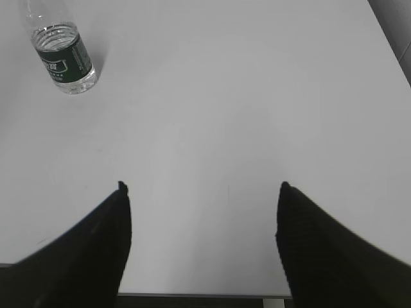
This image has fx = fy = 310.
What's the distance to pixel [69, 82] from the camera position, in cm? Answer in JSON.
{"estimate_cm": 43.6}

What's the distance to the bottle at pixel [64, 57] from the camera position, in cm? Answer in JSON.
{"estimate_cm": 40.5}

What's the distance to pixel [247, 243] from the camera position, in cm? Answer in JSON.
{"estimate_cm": 32.8}

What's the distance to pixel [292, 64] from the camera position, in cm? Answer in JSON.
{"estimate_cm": 49.4}

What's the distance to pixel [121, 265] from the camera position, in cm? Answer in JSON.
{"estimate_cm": 10.9}

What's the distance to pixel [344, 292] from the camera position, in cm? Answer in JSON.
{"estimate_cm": 6.9}

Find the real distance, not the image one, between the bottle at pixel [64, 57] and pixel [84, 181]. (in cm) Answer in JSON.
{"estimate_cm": 16.2}

